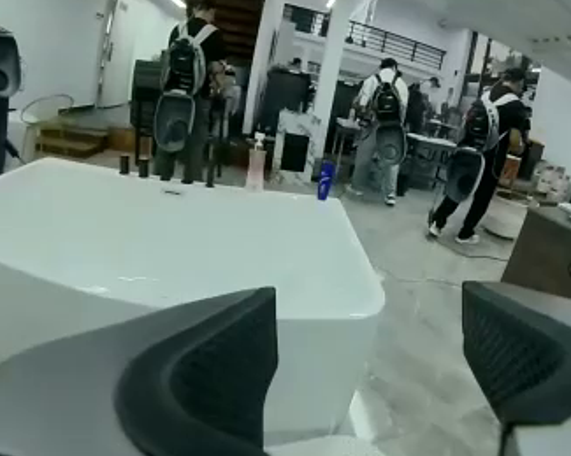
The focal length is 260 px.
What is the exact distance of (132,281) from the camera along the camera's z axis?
2.073 ft

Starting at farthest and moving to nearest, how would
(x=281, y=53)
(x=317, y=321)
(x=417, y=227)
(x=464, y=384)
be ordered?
(x=281, y=53) → (x=417, y=227) → (x=464, y=384) → (x=317, y=321)

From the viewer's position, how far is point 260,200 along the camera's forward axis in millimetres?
1135

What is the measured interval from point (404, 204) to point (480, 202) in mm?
1022

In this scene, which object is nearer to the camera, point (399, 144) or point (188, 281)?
point (188, 281)

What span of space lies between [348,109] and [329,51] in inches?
32.70

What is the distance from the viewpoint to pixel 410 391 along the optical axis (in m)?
0.947

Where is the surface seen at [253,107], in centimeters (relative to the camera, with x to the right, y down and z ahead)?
(-46.4, -150.6, 324.6)

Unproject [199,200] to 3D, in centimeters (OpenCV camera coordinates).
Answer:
(-33.9, -9.8, 107.6)

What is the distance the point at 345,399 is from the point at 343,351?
255 mm

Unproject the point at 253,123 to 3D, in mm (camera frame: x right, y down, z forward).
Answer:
(-459, -1333, 3365)

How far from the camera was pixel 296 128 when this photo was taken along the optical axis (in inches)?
106.21

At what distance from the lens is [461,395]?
2.914ft

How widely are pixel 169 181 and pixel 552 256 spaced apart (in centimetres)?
164.1

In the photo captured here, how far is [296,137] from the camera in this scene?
2741mm

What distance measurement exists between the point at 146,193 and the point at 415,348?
52.23 inches

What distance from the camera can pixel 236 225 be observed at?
948mm

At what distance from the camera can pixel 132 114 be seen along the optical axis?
3.065m

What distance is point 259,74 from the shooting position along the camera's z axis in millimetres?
3055

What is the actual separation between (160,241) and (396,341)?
106.6 cm

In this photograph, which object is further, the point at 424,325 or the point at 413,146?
the point at 413,146

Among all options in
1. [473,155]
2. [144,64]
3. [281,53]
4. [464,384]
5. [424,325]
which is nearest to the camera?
[464,384]

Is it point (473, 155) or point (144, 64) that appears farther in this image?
point (144, 64)
